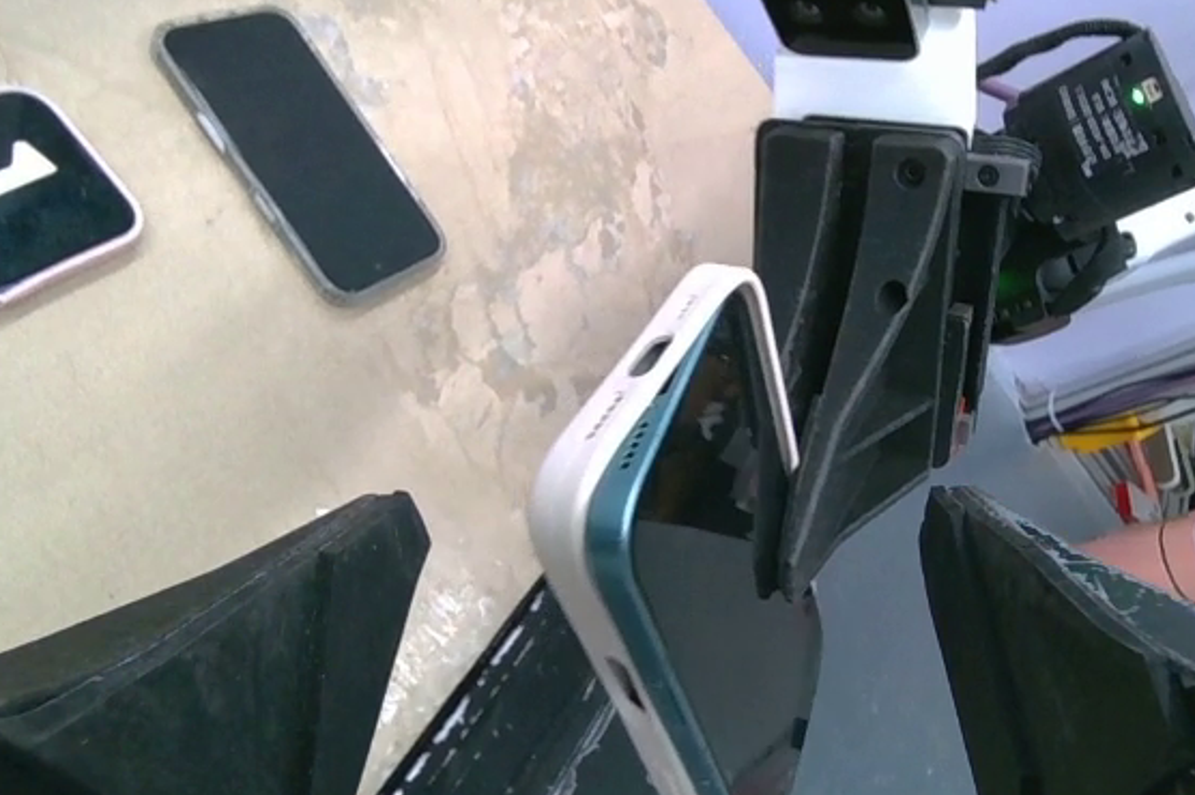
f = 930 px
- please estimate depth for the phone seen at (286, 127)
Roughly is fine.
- roughly 44 centimetres
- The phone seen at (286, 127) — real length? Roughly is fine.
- roughly 15 centimetres
